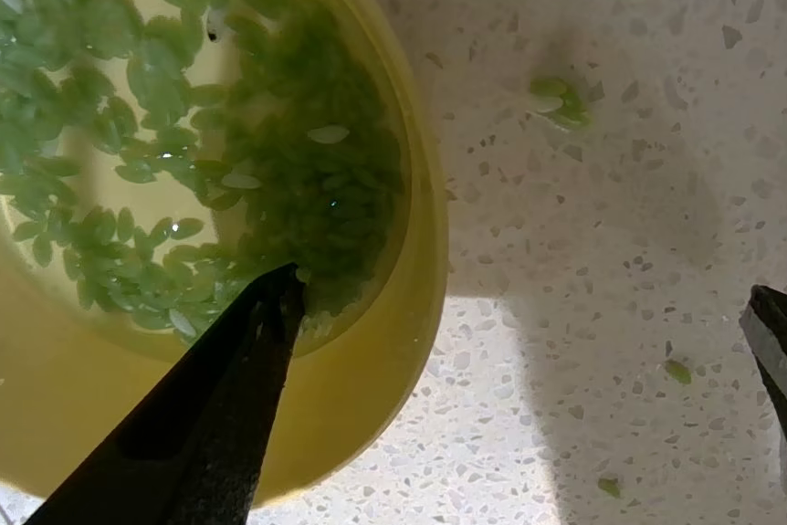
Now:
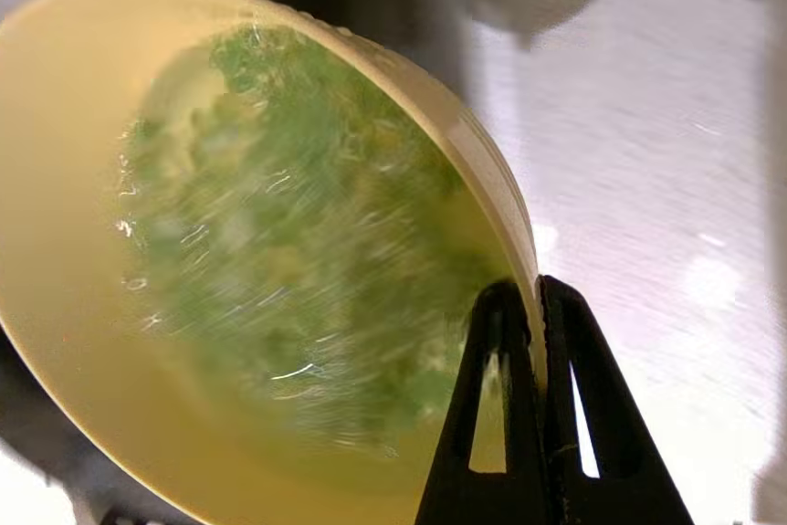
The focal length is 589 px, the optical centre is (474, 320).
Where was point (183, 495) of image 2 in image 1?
out of view
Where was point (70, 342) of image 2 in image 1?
out of view
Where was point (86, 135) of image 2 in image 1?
out of view
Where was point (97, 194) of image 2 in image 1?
out of view
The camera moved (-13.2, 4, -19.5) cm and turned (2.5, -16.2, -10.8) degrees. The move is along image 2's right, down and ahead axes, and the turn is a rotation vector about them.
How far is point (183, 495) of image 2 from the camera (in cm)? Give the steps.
In image 1: out of view, so can't triangulate
Depth by eye ≈ 18.1 cm
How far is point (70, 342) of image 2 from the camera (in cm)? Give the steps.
In image 1: out of view, so can't triangulate
Depth by eye ≈ 17.4 cm
